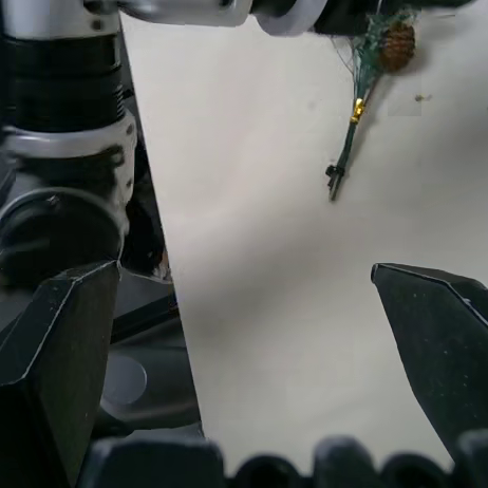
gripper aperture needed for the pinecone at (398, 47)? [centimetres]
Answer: 2.6
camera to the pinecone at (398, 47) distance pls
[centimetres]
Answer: 34.4
